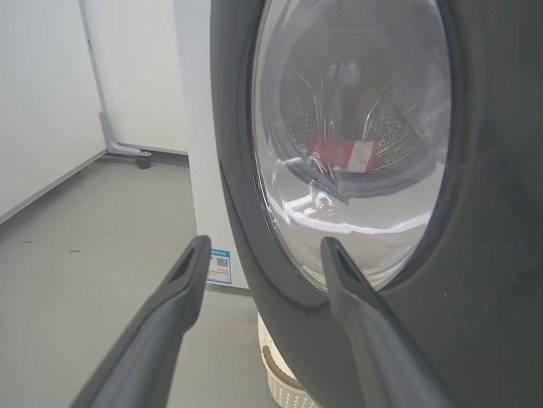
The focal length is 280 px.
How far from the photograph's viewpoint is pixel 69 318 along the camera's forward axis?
1.894ft

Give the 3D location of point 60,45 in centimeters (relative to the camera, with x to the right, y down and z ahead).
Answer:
(-65.3, -49.2, 80.7)

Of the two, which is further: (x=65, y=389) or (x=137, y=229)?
(x=137, y=229)

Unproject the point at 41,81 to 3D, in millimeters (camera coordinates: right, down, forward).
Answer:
(-680, -362, 772)

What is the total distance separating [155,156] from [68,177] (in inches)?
13.03

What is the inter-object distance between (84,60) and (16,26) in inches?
10.16

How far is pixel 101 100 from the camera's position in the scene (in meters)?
1.031

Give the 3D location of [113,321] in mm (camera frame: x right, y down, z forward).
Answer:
(-335, 250, 582)

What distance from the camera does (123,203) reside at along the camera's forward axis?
93.4 centimetres

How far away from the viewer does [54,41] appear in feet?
2.570

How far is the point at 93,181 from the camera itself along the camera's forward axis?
1.047 metres

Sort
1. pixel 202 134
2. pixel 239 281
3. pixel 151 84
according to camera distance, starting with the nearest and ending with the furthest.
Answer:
pixel 202 134 < pixel 239 281 < pixel 151 84

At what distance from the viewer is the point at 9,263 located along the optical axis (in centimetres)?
68.7

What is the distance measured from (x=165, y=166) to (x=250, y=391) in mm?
935

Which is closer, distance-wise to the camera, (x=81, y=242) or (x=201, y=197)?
(x=201, y=197)

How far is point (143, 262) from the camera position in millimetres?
731

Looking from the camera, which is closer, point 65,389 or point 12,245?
point 65,389

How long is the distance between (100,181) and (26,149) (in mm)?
283

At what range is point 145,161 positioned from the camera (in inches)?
44.92

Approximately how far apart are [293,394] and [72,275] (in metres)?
0.617

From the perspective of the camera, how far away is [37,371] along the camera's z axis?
1.578 ft

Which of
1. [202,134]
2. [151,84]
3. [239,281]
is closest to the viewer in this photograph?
[202,134]

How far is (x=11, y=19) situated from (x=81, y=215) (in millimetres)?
561
